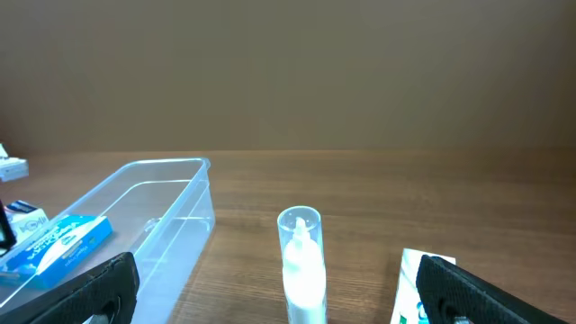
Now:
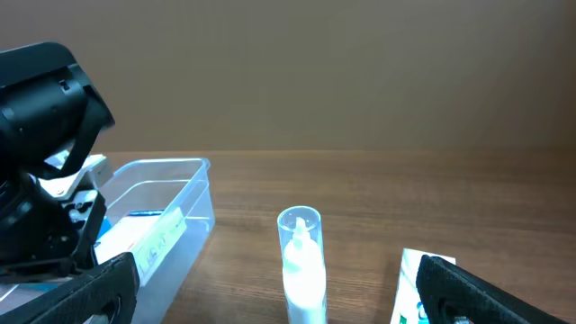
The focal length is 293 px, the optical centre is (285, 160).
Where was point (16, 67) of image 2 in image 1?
moved
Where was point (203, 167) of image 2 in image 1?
[204, 167]
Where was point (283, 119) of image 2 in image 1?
[283, 119]
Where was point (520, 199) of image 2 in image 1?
[519, 199]
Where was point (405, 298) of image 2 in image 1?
[405, 298]
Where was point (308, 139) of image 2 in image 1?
[307, 140]
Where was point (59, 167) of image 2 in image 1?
moved
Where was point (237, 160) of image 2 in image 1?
[236, 160]
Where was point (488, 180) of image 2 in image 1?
[487, 180]
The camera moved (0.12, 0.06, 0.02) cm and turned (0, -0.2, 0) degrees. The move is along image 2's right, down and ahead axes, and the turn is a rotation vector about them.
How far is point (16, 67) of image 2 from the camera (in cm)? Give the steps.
Match in image 1: it moved, so can't triangulate
Depth ~ 17.2 cm
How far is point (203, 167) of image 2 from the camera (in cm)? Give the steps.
Match in image 1: (204, 167)
Lens distortion: small
With the camera's turn undone = (204, 167) rotated by (0, 0.2, 0) degrees = (205, 167)
Parallax in x = 205 - 203 = 2 px, too small to triangulate
Depth ~ 37.2 cm
